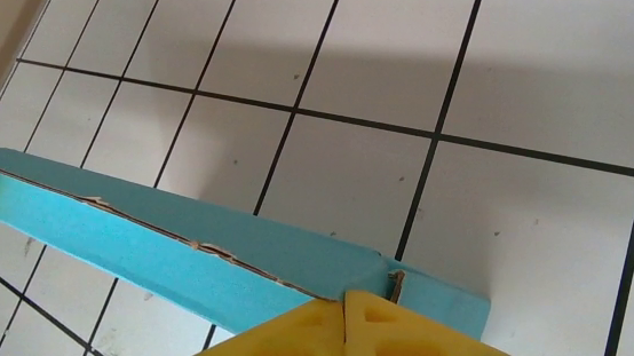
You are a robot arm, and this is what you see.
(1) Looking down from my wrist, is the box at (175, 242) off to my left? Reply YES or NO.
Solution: YES
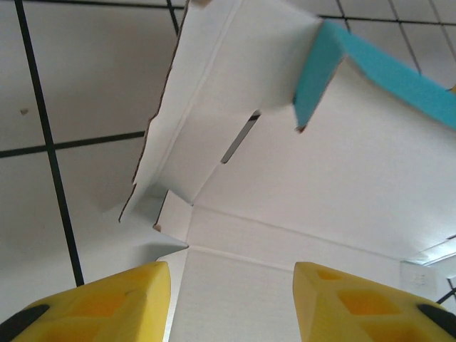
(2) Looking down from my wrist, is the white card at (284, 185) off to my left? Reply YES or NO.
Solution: NO
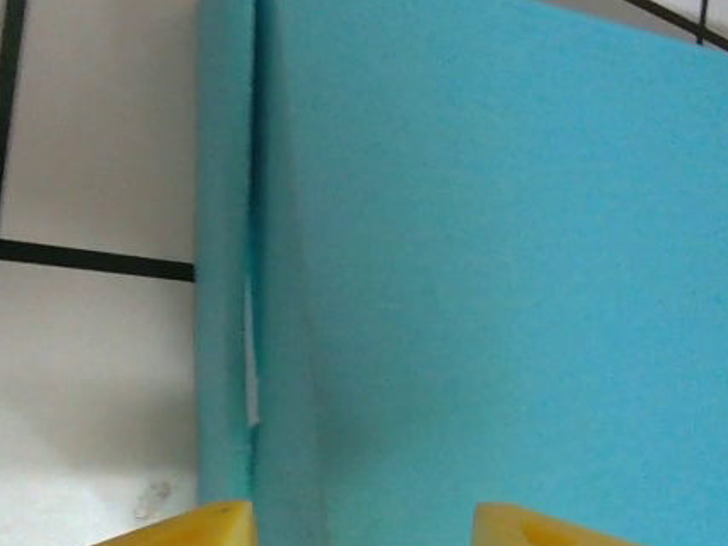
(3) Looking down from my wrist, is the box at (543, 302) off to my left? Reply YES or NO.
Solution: NO
